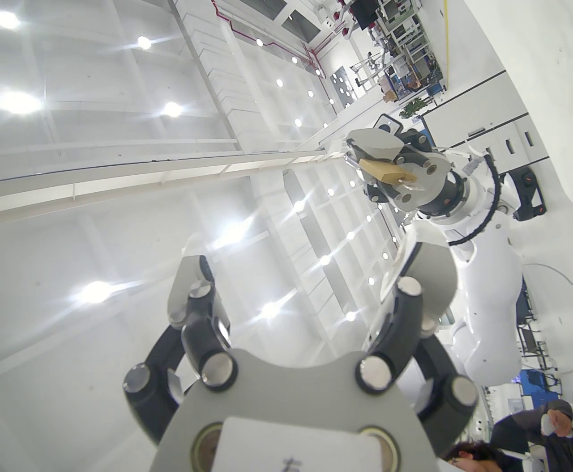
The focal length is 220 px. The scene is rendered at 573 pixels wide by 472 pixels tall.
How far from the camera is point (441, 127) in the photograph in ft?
6.777

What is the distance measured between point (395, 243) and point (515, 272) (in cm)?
723.1

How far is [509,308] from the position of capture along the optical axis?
1.148ft

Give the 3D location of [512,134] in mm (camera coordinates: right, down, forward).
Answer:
(1897, -771, 1795)

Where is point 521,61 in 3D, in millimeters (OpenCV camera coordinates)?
(389, -278, 337)

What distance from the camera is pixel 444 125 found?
2051 millimetres

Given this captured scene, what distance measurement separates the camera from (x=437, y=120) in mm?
2067

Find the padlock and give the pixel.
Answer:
(384, 170)

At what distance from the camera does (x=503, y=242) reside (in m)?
0.320

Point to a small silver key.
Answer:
(413,186)

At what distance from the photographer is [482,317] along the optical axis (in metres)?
0.368

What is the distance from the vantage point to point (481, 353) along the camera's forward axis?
380 mm

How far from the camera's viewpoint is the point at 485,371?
0.380m
